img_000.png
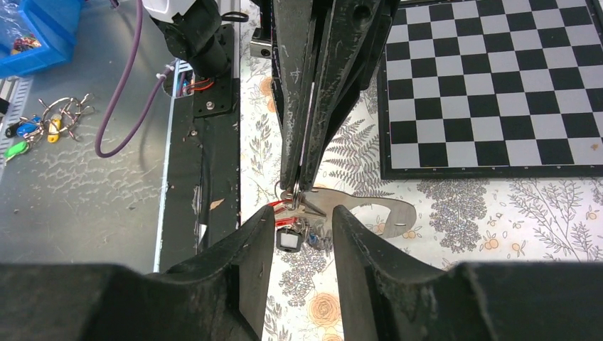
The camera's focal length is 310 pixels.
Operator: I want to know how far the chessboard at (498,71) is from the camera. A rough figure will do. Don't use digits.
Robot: Forty-three centimetres.
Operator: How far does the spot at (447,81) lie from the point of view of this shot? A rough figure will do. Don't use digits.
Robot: Forty-four centimetres.
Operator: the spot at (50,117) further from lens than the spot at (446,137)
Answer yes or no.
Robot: Yes.
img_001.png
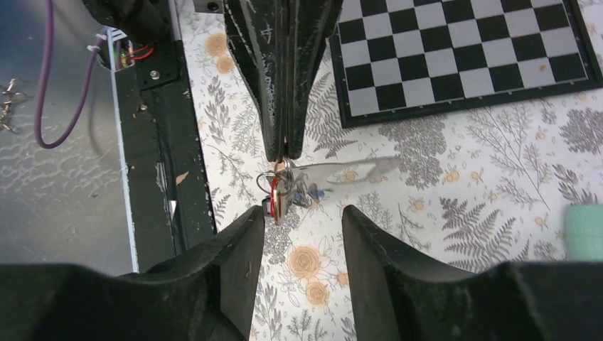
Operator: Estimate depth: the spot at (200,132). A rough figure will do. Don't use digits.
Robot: Forty-six centimetres.
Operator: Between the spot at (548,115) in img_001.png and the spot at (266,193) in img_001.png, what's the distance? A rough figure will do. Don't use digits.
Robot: Thirty-eight centimetres.
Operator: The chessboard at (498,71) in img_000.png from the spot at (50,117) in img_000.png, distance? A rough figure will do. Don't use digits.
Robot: Seventy-nine centimetres.
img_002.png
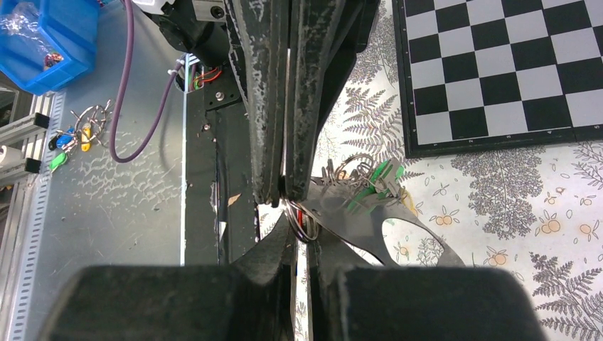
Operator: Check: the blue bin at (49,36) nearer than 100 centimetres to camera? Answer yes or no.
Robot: Yes.
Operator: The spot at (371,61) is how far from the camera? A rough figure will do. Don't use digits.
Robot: Forty-two centimetres.
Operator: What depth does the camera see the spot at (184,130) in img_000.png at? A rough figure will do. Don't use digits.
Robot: Fifty-two centimetres.
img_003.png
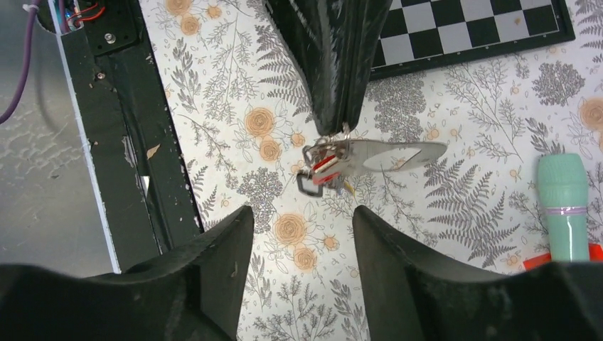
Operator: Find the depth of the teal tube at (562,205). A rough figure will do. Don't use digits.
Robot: Thirty-four centimetres.
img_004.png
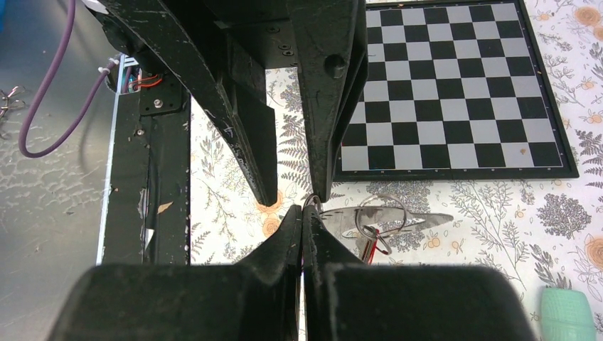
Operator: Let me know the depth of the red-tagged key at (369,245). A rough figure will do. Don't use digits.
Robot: Forty centimetres.
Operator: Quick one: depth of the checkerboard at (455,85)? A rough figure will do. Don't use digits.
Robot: Forty-five centimetres.
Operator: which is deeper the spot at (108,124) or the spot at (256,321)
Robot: The spot at (108,124).
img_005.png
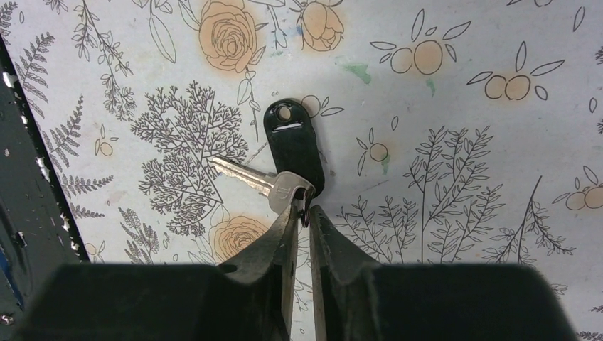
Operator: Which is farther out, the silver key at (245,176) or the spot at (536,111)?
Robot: The silver key at (245,176).
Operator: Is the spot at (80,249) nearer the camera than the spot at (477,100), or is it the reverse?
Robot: The spot at (477,100).
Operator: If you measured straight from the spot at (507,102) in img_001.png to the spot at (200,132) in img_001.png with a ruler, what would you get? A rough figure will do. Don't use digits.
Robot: Forty-two centimetres.
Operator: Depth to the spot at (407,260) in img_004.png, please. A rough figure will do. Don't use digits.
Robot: Thirty-nine centimetres.
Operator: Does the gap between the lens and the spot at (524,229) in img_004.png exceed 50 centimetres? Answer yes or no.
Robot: No.
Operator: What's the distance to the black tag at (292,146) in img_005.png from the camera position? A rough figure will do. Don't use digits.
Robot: Fourteen centimetres.
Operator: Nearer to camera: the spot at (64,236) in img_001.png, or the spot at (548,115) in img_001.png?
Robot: The spot at (548,115) in img_001.png.
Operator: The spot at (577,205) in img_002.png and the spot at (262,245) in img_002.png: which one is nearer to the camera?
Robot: The spot at (262,245) in img_002.png.
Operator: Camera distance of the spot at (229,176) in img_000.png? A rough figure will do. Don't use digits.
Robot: Forty-eight centimetres.
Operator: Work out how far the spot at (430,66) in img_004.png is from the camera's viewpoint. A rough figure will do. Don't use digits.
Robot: Forty-six centimetres.
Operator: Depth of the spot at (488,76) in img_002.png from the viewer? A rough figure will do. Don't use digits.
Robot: Thirty-four centimetres.
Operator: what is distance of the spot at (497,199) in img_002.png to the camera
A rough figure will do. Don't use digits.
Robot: Thirty-two centimetres.
